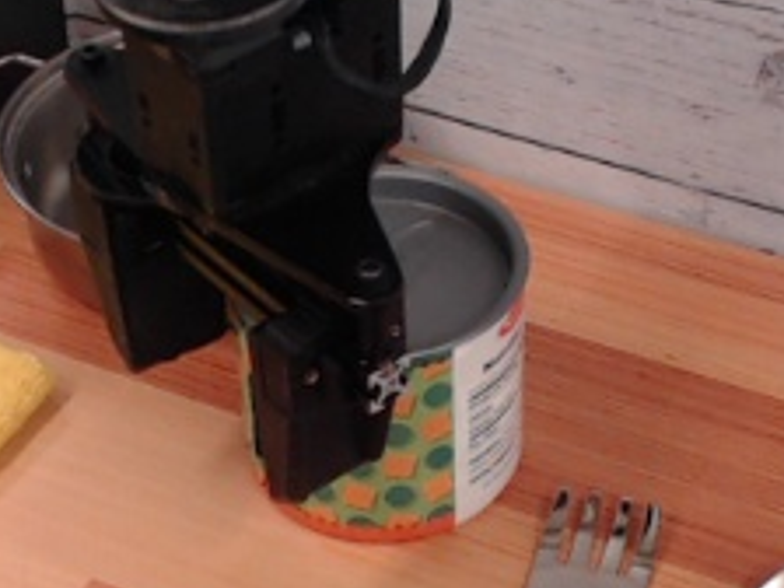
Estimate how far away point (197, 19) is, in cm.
36.8
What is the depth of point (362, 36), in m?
0.398
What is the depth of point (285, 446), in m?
0.418
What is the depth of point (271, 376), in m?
0.407
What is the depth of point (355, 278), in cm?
38.6
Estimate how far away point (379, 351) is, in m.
0.398
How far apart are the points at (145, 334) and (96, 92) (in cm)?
5.8
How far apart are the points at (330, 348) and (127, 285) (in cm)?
7.1
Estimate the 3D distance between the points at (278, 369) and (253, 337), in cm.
0.8
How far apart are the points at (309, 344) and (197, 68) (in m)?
0.055
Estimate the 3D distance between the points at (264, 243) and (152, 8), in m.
0.049
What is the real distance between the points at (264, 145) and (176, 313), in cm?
7.8
